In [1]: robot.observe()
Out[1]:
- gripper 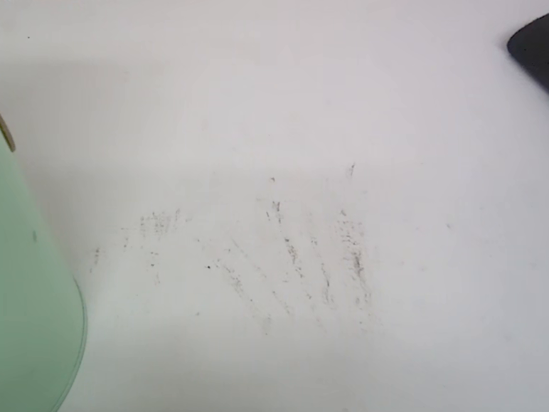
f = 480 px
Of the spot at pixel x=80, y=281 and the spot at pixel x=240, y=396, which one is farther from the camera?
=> The spot at pixel x=80, y=281
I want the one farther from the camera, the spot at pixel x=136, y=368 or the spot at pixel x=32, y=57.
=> The spot at pixel x=32, y=57
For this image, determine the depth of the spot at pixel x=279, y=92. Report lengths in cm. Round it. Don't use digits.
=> Thirty-one centimetres
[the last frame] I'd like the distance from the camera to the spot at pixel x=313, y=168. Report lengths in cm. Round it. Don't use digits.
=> Twenty-seven centimetres
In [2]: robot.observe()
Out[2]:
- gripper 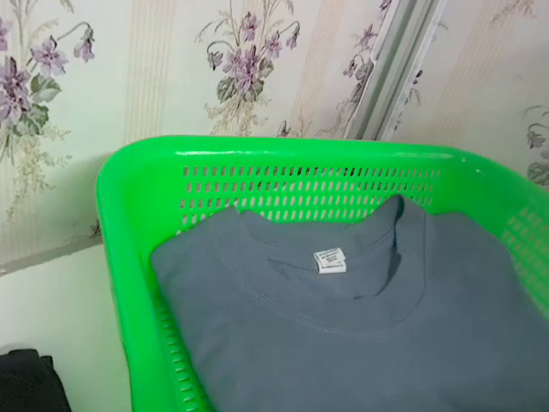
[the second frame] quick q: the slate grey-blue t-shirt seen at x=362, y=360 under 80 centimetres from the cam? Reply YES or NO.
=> YES
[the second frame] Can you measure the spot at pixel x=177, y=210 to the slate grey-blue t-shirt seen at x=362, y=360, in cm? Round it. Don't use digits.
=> Sixteen centimetres
